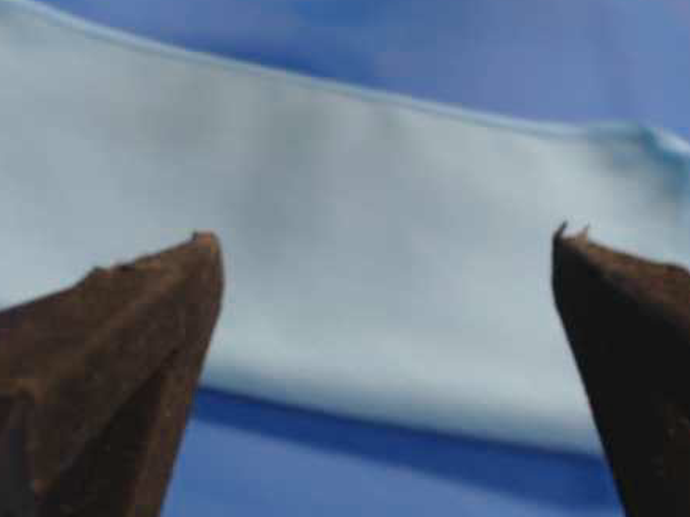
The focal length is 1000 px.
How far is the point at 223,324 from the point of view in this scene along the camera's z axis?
0.34 meters

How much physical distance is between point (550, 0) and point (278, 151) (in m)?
0.16

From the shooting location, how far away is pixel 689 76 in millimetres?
440

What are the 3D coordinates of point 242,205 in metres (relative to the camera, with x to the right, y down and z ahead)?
(-0.037, -0.020, 0.367)

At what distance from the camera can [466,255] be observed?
0.36 m

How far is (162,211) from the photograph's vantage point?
0.36 metres

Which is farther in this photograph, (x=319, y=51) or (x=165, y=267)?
(x=319, y=51)

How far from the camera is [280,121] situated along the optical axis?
1.284 feet

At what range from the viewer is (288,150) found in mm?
382

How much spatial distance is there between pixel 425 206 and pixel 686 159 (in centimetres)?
11.8

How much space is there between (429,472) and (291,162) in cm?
12.9

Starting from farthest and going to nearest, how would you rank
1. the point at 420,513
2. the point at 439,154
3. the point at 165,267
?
the point at 439,154 > the point at 420,513 > the point at 165,267

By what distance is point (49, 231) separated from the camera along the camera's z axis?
354 mm

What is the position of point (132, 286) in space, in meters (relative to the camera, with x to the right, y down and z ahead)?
(-0.025, 0.003, 0.118)

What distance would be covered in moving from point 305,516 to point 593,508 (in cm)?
9.1

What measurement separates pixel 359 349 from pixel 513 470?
62 millimetres

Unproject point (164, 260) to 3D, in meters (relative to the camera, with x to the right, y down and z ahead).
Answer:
(-0.024, 0.000, 0.133)

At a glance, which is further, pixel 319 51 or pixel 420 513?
pixel 319 51

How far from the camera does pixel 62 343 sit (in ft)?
0.31

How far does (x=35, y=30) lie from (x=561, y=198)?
0.737 feet

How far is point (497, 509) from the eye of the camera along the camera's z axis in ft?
1.03

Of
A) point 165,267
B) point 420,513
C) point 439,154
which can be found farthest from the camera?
point 439,154

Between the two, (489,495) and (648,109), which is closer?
(489,495)
